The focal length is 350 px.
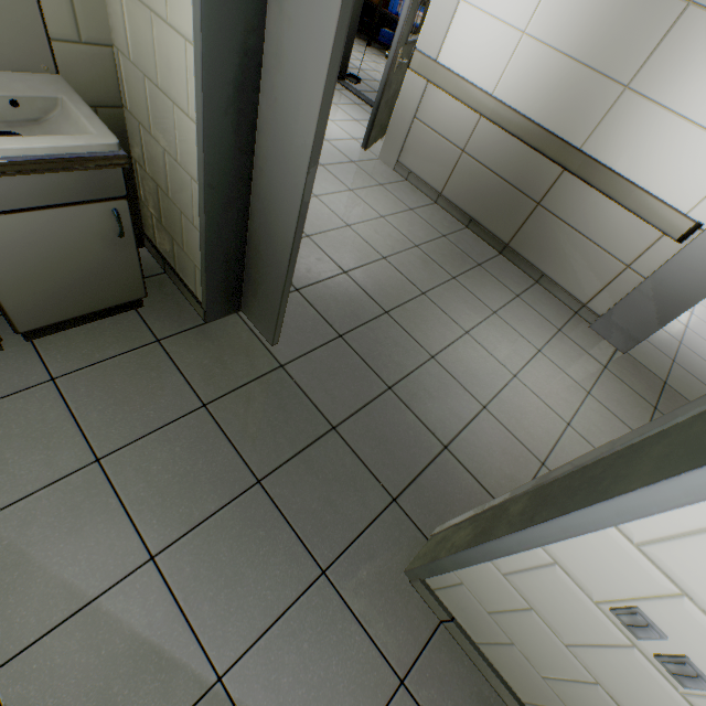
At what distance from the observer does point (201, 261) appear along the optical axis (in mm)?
1876

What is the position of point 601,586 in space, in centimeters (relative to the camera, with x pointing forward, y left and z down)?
(93, -65, 61)

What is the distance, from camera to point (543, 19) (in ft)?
9.65

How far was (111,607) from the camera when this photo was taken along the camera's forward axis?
130 centimetres

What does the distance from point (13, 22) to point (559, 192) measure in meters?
3.83

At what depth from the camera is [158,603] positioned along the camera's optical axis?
4.40 ft

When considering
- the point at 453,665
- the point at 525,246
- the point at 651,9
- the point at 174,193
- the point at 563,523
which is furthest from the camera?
the point at 525,246

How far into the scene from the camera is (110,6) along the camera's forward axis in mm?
1498

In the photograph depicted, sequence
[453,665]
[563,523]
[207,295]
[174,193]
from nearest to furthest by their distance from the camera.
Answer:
[563,523] → [453,665] → [174,193] → [207,295]

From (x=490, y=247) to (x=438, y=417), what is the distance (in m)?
2.53

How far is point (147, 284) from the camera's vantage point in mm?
2238

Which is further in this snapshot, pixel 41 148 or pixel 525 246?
pixel 525 246

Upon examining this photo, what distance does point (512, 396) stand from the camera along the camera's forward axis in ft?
8.57

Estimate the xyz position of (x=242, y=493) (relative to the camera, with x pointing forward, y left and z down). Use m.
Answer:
(1.66, 0.52, 0.66)

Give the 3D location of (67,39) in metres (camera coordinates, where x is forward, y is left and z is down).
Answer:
(1.51, 1.22, -1.34)

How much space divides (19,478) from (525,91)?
449cm

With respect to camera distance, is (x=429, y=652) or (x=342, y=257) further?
(x=342, y=257)

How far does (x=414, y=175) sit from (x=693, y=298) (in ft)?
9.90

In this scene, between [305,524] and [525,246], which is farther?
[525,246]

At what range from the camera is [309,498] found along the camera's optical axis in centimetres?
174

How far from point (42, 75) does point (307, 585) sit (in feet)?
8.05

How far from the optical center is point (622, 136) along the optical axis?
289 centimetres

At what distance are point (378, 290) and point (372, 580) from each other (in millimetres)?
2022
